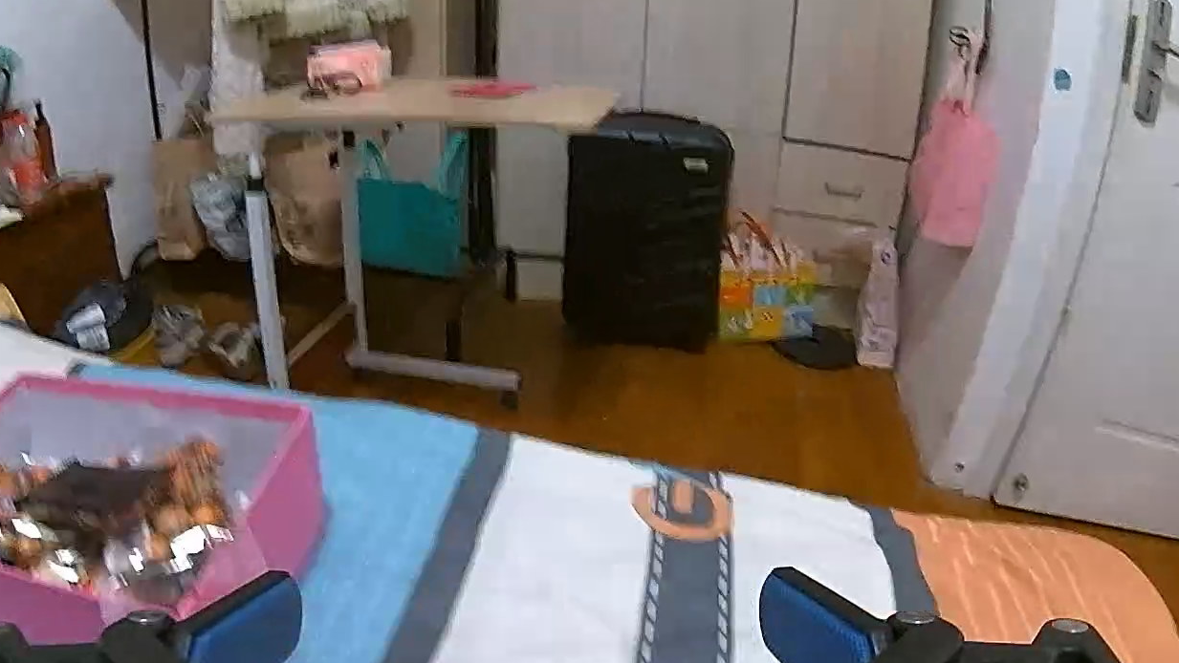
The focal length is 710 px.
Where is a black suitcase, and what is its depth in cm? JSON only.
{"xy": [650, 179], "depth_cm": 147.4}
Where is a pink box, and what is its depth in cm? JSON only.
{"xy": [39, 416], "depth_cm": 52.0}
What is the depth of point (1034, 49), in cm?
87.3
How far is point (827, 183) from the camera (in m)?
1.621
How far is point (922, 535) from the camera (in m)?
0.508
